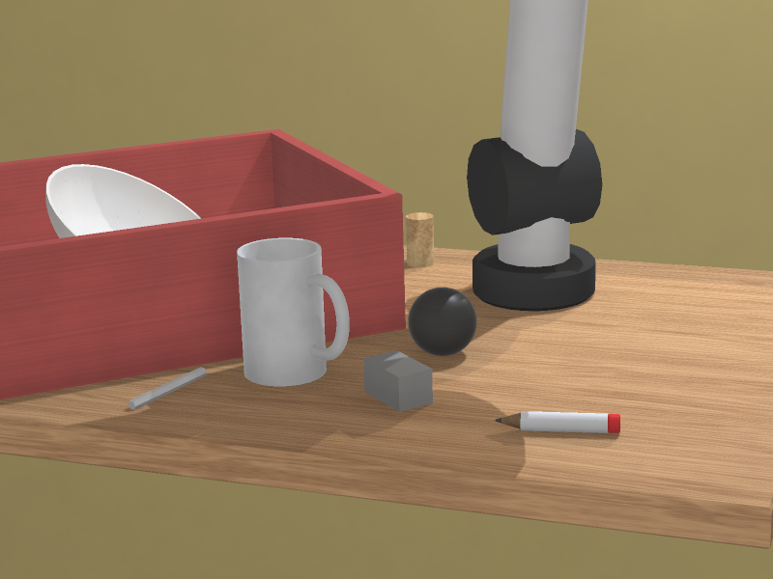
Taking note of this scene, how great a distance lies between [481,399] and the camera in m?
1.245

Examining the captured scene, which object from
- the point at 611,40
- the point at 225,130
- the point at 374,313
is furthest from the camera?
the point at 225,130

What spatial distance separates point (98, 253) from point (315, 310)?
17.6cm

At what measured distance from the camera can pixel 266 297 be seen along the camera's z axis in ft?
4.144

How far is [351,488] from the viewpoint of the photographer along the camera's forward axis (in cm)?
115.2

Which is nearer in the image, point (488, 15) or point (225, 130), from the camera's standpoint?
point (488, 15)

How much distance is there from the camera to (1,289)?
4.104 ft

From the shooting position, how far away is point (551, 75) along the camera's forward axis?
1.379 meters

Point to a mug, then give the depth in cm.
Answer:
(287, 312), 126.6 cm

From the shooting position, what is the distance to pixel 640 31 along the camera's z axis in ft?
5.863

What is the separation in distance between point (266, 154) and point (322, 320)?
0.370 meters

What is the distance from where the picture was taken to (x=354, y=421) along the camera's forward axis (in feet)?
3.978

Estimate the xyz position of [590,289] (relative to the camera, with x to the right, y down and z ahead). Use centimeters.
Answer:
(18.4, 0.0, 146.2)

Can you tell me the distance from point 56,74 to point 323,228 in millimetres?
817

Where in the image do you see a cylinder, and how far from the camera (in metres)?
(419,239), 1.567 metres

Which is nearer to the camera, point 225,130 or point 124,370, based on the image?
point 124,370

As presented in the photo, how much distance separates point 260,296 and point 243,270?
0.083 feet

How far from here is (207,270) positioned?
1.316 metres

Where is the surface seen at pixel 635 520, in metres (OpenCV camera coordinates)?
(0.166, 0.155, 1.086)
